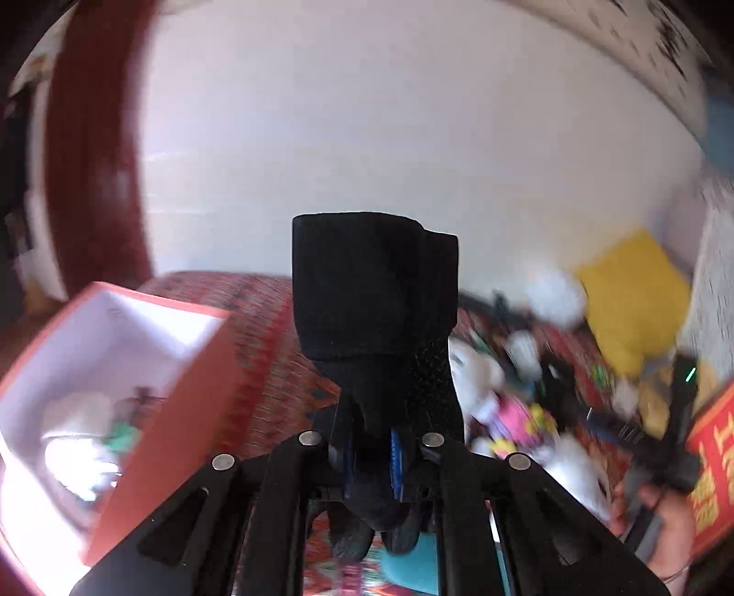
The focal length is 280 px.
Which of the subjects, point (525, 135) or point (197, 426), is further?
point (525, 135)

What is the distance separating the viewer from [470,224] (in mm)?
611

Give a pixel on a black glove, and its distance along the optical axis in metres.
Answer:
(372, 294), 0.079 metres

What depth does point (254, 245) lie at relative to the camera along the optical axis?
2.196 ft

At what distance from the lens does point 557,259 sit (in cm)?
63.1

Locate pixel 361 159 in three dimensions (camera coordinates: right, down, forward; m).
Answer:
(-0.016, -0.333, 0.550)

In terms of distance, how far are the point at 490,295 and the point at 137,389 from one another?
0.80m

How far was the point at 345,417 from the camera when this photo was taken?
0.09m

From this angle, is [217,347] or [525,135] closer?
[217,347]

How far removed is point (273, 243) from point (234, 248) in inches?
4.65

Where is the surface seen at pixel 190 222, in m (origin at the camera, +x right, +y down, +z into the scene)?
(-0.486, -0.249, 0.636)

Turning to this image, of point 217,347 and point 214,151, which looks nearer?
point 217,347

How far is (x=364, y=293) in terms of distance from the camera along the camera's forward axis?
7.9cm

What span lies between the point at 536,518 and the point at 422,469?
37 millimetres

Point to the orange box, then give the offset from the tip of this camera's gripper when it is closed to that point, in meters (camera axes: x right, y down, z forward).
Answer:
(175,413), offset (-0.197, 0.067, 0.096)

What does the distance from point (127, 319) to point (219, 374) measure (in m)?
0.21

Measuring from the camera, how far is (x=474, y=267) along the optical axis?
66.8 centimetres

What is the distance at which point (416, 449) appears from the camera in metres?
0.08

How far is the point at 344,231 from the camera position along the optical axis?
0.07 meters
